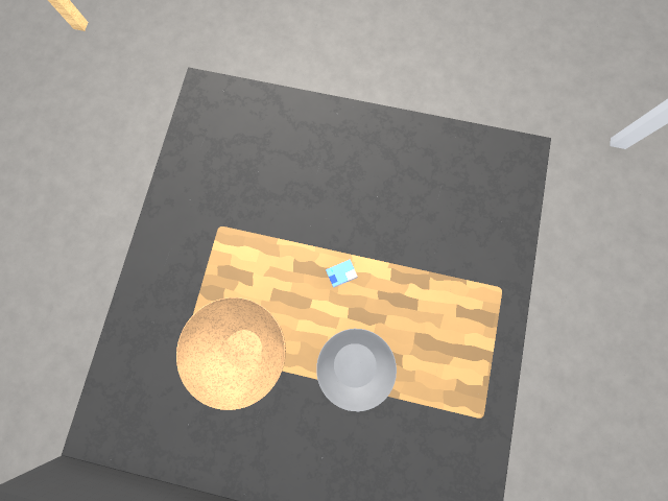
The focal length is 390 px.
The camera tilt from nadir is 11°.
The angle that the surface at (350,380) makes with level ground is 1°.
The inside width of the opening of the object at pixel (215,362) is 20.8cm.
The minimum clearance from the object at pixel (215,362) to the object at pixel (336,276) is 14.5cm.
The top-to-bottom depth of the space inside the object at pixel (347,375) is 6.9cm.
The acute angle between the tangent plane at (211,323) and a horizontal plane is 53°.
